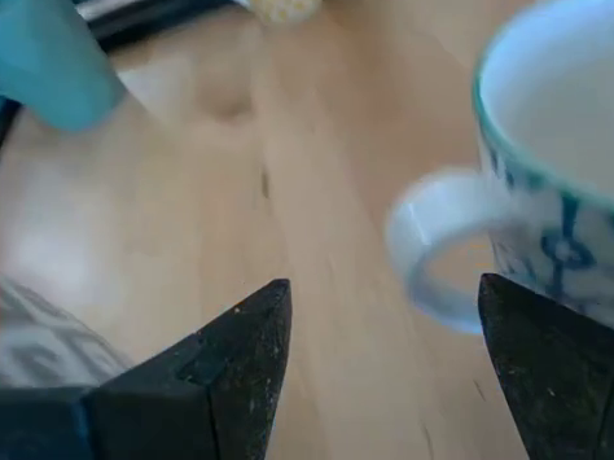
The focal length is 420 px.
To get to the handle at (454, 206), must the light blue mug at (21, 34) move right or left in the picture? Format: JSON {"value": "right"}
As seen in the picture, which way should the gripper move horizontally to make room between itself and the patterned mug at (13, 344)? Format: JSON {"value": "right"}
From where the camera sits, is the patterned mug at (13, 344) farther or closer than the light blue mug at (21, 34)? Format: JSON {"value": "closer"}
